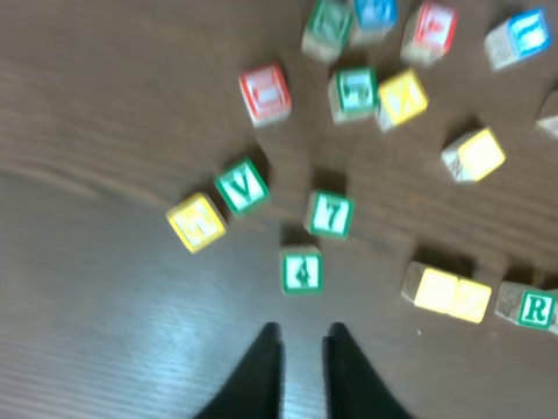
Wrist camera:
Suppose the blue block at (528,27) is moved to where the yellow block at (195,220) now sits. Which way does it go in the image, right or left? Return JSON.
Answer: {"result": "left"}
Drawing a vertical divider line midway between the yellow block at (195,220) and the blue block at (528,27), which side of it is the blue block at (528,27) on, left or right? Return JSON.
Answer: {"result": "right"}
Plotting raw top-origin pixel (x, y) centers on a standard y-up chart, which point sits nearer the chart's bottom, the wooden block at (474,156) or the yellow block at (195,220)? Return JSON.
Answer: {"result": "the wooden block"}
